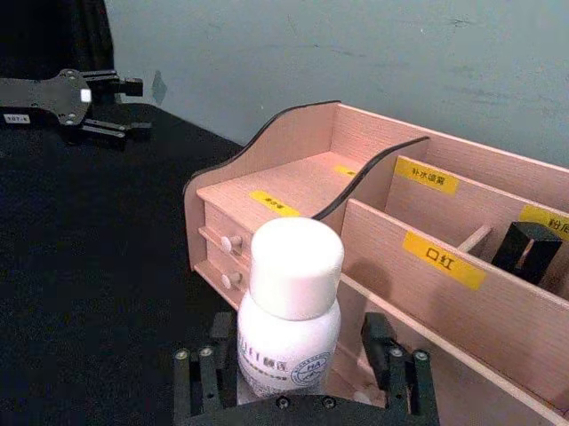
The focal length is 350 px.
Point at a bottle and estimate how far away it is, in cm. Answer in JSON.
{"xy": [289, 310], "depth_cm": 12.7}
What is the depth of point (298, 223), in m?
0.141
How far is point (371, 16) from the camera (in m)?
0.396
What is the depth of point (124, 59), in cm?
84.0
